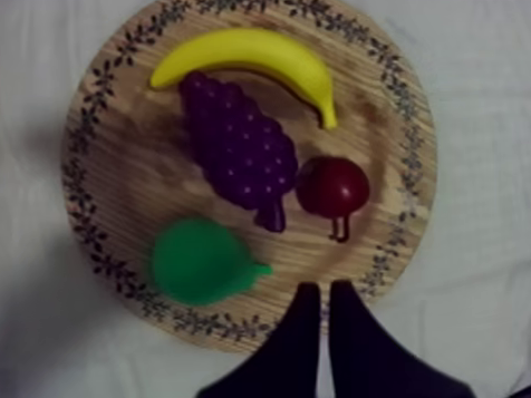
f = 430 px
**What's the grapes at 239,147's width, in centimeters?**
About 7 cm across.

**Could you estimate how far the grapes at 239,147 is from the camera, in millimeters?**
Depth: 307 mm.

